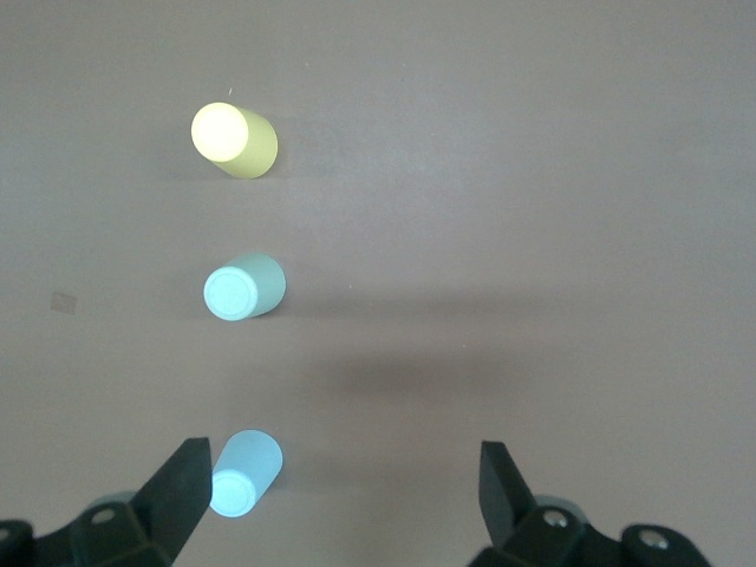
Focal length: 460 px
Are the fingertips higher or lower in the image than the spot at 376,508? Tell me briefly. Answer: In the image, the fingertips appear higher than the spot at 376,508.
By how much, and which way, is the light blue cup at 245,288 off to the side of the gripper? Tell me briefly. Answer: Just about 0.124m to the left.
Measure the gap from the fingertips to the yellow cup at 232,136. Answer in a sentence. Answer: It's 0.369m.
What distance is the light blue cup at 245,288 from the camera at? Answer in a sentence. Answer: I'd say 0.462m.
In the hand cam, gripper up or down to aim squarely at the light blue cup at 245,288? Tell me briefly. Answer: Up, in the camera frame.
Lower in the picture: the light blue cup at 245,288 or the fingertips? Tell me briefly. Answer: In the picture, the fingertips appear lower than the light blue cup at 245,288.
